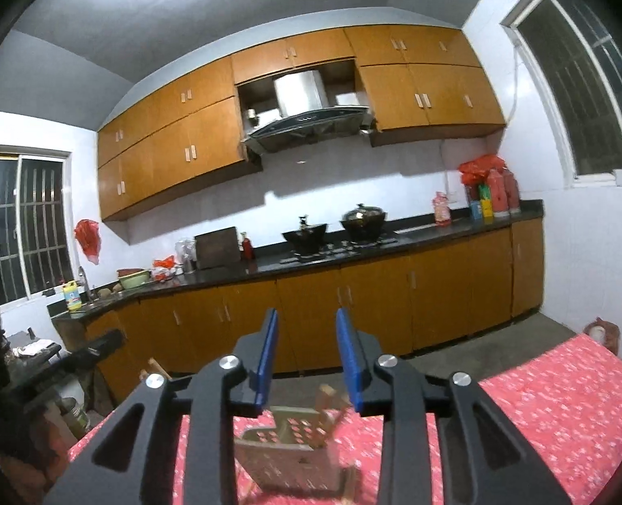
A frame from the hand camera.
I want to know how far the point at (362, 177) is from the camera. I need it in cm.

184.2 cm

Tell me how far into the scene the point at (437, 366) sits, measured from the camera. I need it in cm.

126.2 cm

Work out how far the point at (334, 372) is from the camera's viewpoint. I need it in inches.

58.6 in

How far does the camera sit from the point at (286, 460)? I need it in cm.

20.9 cm

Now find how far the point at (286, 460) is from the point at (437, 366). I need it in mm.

1395 mm

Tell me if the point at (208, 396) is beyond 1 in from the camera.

yep

